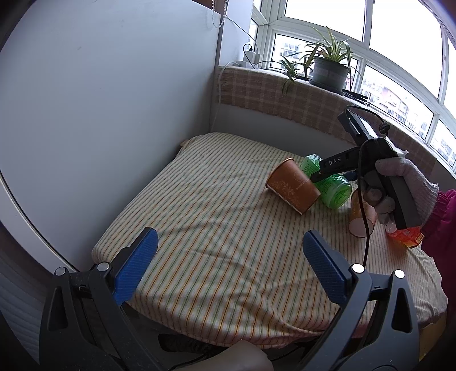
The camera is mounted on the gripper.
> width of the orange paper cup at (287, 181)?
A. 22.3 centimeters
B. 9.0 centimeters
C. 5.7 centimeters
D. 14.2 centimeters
C. 5.7 centimeters
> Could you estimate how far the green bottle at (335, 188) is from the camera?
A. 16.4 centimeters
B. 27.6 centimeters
B. 27.6 centimeters
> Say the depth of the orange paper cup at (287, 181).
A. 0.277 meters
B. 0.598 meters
A. 0.277 meters
